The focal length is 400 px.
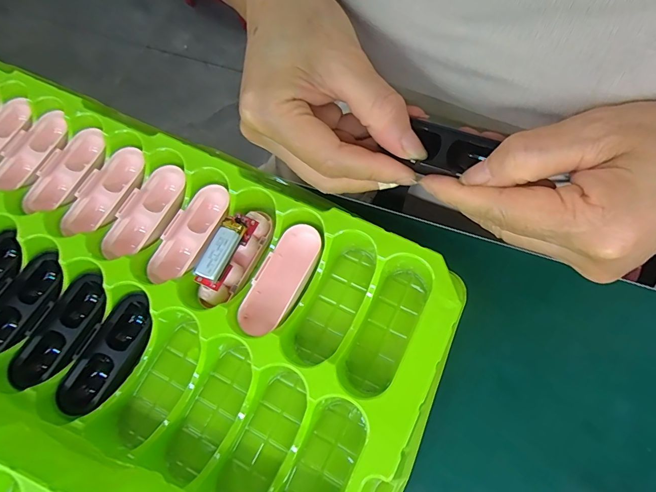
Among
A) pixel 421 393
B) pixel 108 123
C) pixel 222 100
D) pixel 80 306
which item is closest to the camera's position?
pixel 421 393

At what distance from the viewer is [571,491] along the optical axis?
17.3 cm

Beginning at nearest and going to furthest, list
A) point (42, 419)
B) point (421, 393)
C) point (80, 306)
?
point (421, 393), point (42, 419), point (80, 306)

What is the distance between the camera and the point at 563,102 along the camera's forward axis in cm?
16.5

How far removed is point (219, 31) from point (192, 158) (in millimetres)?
1374

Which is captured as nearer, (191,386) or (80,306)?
(191,386)

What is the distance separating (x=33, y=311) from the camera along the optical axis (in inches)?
9.01

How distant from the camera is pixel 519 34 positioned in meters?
0.16

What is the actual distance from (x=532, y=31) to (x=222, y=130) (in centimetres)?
112.0

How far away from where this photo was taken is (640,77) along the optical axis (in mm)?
146

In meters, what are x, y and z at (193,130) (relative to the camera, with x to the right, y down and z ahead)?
(-0.392, -0.342, 1.210)

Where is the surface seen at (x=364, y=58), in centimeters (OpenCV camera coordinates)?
(1.7, -8.6, 18.1)

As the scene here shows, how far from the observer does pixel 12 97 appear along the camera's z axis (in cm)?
28.5

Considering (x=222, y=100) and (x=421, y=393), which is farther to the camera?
(x=222, y=100)

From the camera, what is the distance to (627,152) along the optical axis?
13.5 cm

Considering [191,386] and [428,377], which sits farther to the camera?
[191,386]

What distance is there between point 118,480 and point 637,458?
0.23 meters

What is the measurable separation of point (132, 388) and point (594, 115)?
0.25 metres

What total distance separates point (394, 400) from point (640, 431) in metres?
0.12

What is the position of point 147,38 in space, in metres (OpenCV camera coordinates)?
(-0.612, -0.713, 1.415)

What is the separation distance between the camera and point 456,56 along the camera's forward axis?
7.28 inches

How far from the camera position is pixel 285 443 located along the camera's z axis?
0.20 meters

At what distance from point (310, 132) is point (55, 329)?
17.5cm
